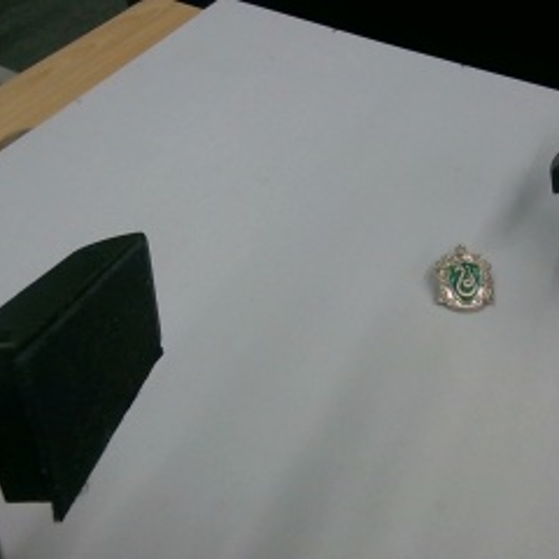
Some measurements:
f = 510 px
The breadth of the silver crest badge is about 3.1 centimeters.
